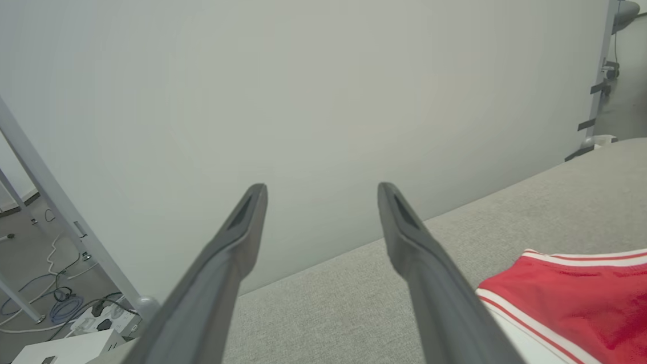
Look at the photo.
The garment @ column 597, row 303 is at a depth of 0.23 m.
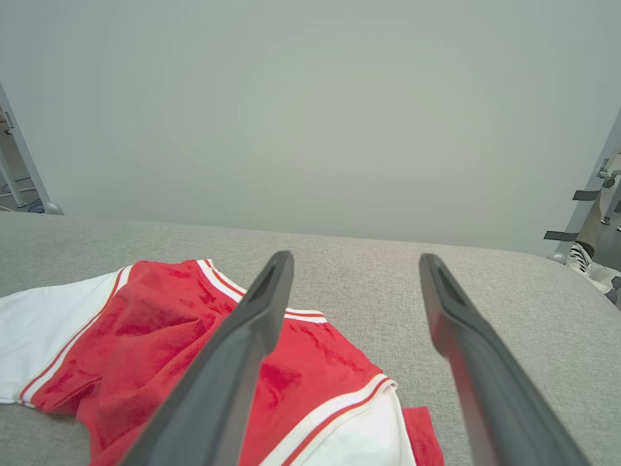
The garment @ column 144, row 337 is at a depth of 0.22 m.
